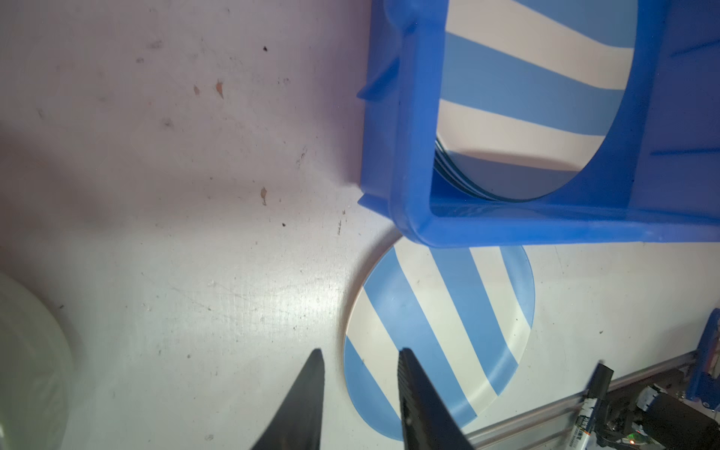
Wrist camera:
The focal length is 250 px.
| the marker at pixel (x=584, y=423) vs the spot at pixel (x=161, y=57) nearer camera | spot at pixel (x=161, y=57) |
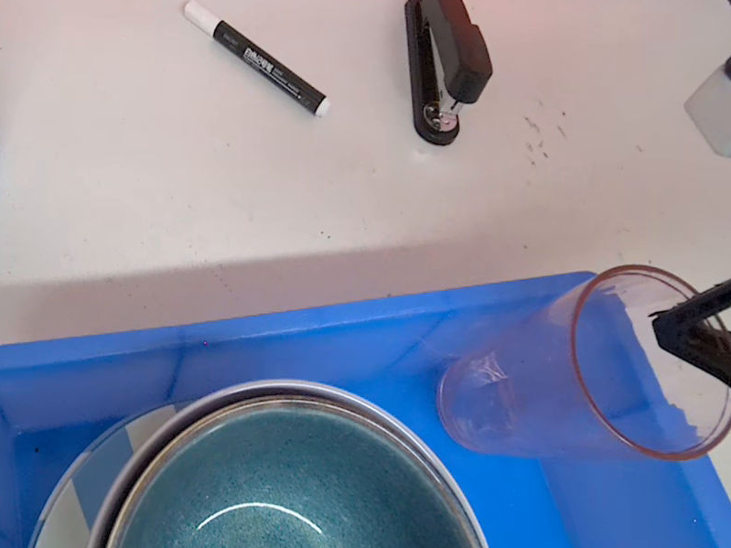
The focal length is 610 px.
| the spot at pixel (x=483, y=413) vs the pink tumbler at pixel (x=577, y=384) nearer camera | pink tumbler at pixel (x=577, y=384) |
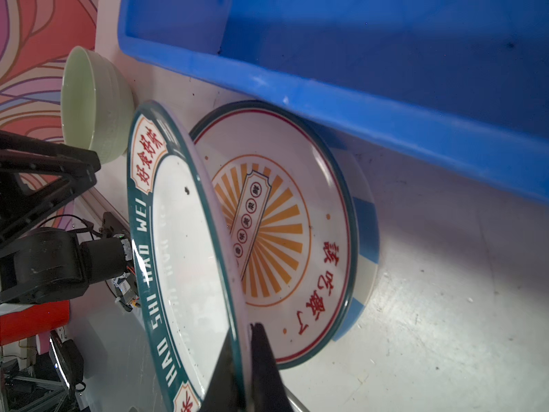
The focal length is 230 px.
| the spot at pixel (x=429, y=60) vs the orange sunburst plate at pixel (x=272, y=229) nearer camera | spot at pixel (x=429, y=60) |
